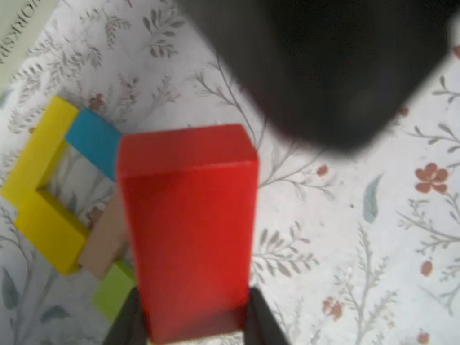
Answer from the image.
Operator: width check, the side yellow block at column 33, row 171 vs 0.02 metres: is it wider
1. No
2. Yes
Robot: 2
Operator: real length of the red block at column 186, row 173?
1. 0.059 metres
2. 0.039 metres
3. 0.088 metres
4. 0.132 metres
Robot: 1
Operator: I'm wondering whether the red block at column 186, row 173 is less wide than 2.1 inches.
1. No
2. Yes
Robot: 2
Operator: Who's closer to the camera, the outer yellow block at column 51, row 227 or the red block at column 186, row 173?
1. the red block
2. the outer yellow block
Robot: 1
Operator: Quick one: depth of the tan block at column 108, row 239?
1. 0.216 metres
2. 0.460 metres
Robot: 1
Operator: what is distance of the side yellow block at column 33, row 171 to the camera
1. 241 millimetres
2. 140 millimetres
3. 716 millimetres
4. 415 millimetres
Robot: 1
